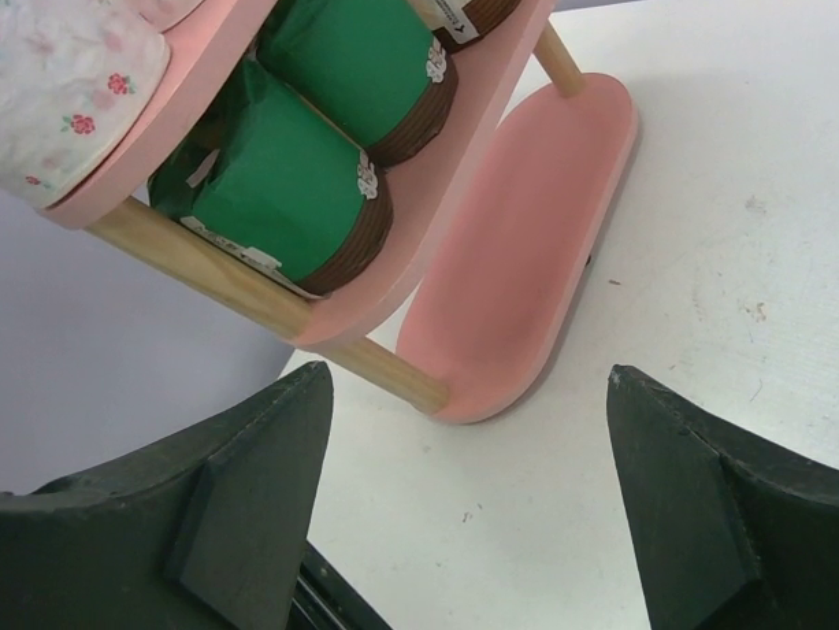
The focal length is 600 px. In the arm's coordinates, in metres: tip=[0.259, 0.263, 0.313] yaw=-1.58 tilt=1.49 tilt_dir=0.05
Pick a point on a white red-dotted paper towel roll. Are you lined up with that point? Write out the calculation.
White red-dotted paper towel roll: at (34, 59)
Going straight down, the gripper lands at: (764, 569)
Gap right in the picture ≈ -0.147 m
Gap up in the picture ≈ 0.144 m
Picture right, in the arm's axes = (cos(yaw), sin(yaw)) = (cos(-1.58), sin(-1.58)) = (-0.009, -1.000)
Picture up, in the arm's axes = (-sin(yaw), cos(yaw)) = (1.000, -0.009)
Move = gap right × picture right + gap up × picture up = -0.147 × (-0.009, -1.000) + 0.144 × (1.000, -0.009) = (0.145, 0.146) m
Target = tip + move = (0.259, 0.263) + (0.145, 0.146) = (0.404, 0.409) m
Distance to move = √(0.145² + 0.146²) = 0.206 m
Lined up (within 0.02 m)? 0.206 ≥ 0.02, so no
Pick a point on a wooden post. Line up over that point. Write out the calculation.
Wooden post: at (132, 228)
Going straight down, the gripper lands at: (764, 569)
Gap right in the picture ≈ -0.222 m
Gap up in the picture ≈ 0.151 m
Picture right, in the arm's axes = (cos(yaw), sin(yaw)) = (cos(-1.58), sin(-1.58)) = (-0.009, -1.000)
Picture up, in the arm's axes = (-sin(yaw), cos(yaw)) = (1.000, -0.009)
Move = gap right × picture right + gap up × picture up = -0.222 × (-0.009, -1.000) + 0.151 × (1.000, -0.009) = (0.153, 0.221) m
Target = tip + move = (0.259, 0.263) + (0.153, 0.221) = (0.412, 0.484) m
Distance to move = √(0.153² + 0.221²) = 0.269 m
Lined up to begin with (within 0.02 m)? 0.269 ≥ 0.02, so no
